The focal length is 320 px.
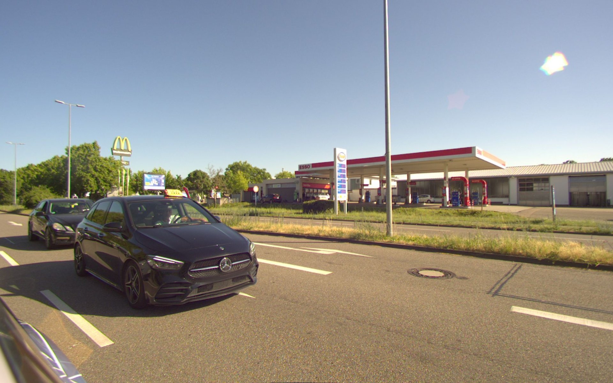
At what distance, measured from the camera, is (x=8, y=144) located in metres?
50.4

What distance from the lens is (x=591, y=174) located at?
4246cm

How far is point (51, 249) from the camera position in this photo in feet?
30.6

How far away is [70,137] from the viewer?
1187 inches

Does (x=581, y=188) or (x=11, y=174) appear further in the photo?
(x=11, y=174)

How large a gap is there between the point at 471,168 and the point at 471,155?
40.6ft

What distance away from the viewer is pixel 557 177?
1768 inches

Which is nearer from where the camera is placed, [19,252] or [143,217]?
[143,217]

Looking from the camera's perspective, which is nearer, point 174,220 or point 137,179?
point 174,220

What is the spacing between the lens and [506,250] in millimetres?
7407

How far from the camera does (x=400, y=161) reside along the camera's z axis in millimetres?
35759

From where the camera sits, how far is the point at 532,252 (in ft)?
23.2

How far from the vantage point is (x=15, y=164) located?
167 ft

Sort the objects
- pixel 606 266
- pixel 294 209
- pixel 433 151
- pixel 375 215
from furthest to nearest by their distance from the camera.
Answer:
pixel 294 209, pixel 433 151, pixel 375 215, pixel 606 266

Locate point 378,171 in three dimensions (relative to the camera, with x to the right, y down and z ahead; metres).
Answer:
(11.26, -2.69, 46.48)

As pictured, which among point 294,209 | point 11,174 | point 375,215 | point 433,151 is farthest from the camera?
point 11,174

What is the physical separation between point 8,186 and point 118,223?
64.3 metres

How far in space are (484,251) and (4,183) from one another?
70280mm

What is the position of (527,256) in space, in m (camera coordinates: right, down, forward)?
(4.92, 1.40, 6.93)

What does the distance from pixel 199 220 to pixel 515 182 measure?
178 ft

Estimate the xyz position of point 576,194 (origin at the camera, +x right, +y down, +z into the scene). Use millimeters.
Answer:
(38054, 596, 44058)

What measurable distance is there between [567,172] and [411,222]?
36.8 meters

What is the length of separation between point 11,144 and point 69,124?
31925 mm
